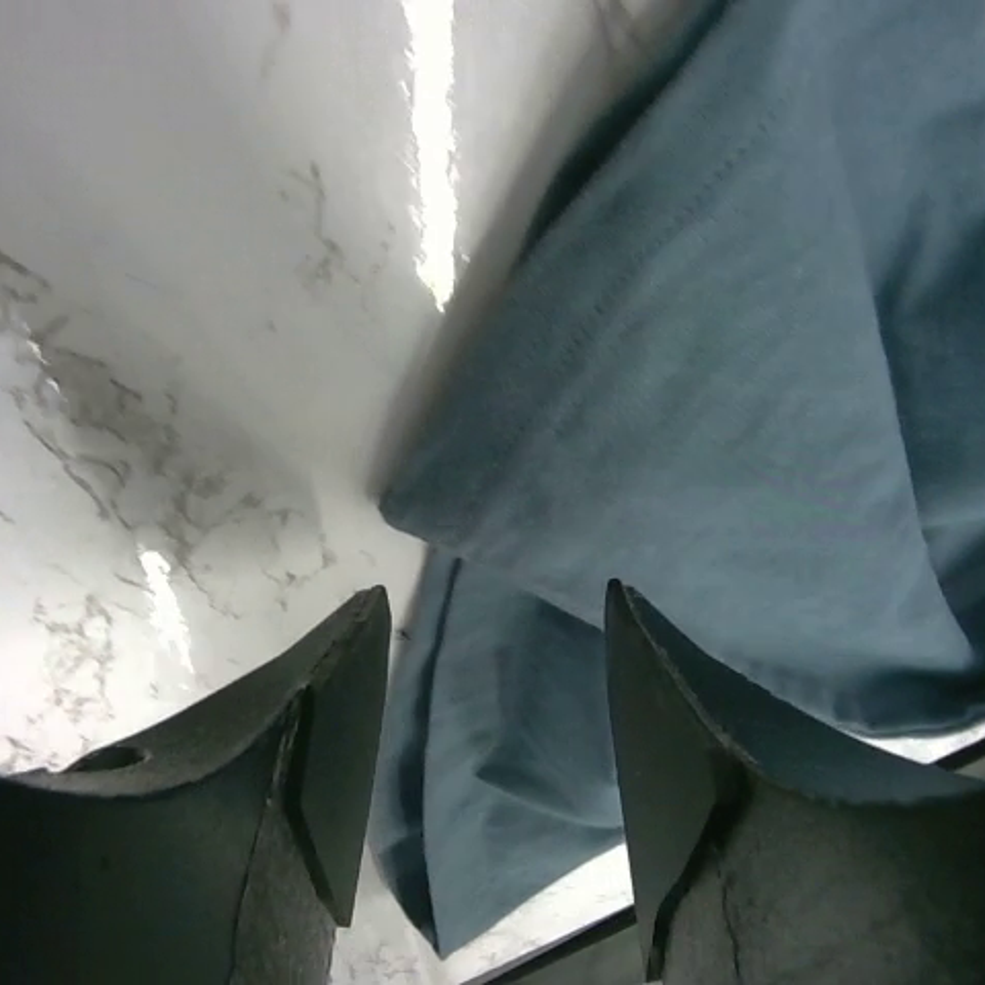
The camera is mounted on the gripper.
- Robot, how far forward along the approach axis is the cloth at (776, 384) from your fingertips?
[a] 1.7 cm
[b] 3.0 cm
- b
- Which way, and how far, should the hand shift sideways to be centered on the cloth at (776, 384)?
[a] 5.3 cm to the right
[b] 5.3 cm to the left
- a
